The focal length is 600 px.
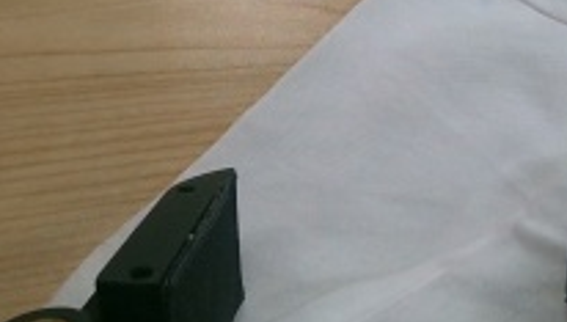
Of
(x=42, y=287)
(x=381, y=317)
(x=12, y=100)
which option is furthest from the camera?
(x=12, y=100)

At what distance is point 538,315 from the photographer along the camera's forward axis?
8.8 cm

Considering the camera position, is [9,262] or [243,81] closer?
[9,262]

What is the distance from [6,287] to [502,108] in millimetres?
97

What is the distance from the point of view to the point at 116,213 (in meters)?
0.117

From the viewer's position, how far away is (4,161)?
12.3 cm

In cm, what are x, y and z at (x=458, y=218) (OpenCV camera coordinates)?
(3.0, 1.0, 9.9)

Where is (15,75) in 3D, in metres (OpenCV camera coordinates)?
(-0.056, -0.018, 0.135)

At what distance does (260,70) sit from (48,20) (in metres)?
0.050

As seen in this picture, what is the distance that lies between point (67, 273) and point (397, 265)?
0.192 ft

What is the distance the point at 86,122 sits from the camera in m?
0.129

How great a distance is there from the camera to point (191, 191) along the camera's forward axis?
0.090 m

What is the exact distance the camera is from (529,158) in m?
0.107

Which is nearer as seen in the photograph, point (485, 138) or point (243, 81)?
point (485, 138)

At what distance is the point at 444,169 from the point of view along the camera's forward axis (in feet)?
0.343

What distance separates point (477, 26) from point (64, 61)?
3.62 inches

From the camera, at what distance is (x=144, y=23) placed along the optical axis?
14.6 centimetres

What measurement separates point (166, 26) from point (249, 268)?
0.074 m

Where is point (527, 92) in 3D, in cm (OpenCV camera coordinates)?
(5.0, -1.4, 11.8)

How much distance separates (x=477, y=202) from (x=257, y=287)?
0.132ft

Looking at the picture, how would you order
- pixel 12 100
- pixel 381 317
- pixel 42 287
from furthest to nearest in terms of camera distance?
1. pixel 12 100
2. pixel 42 287
3. pixel 381 317

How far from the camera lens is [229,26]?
14.7cm

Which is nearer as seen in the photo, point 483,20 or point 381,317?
point 381,317
